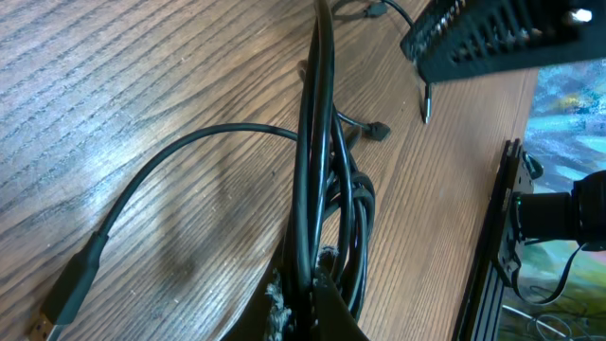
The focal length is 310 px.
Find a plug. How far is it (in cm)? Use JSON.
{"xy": [70, 289], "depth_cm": 13.4}
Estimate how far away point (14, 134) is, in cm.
13.3
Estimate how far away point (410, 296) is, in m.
0.303
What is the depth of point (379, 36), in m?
0.321
